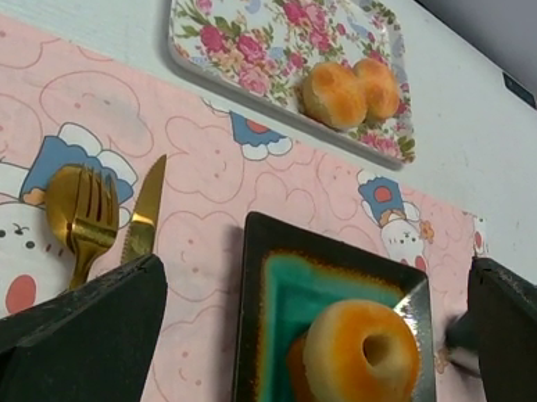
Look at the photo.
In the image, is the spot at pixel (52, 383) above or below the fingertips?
Below
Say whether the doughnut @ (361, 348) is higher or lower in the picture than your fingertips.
Lower
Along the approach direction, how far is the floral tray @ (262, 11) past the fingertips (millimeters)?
387 millimeters
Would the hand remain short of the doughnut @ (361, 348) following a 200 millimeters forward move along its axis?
No
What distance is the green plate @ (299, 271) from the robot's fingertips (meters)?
0.280 meters
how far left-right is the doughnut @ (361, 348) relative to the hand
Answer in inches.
0.9 inches to the right
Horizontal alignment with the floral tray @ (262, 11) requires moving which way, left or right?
Left
